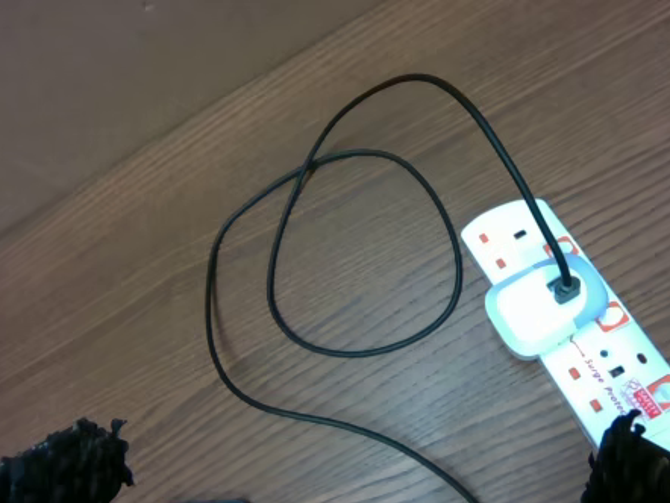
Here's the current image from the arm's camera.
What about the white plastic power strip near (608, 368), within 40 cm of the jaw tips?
Yes.
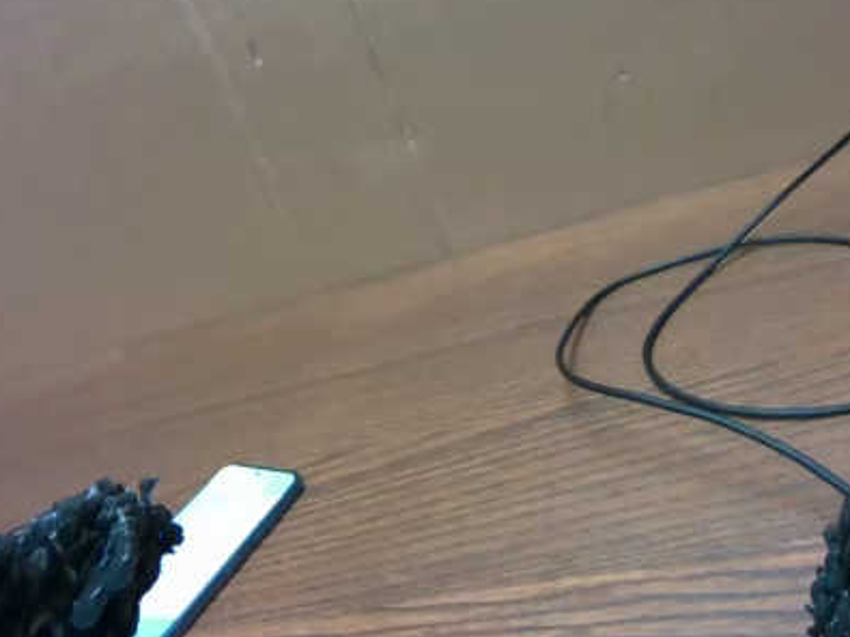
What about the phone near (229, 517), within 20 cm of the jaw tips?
No.
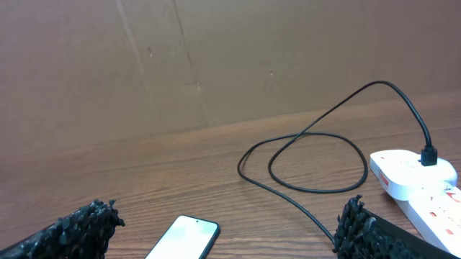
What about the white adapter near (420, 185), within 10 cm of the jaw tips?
No.
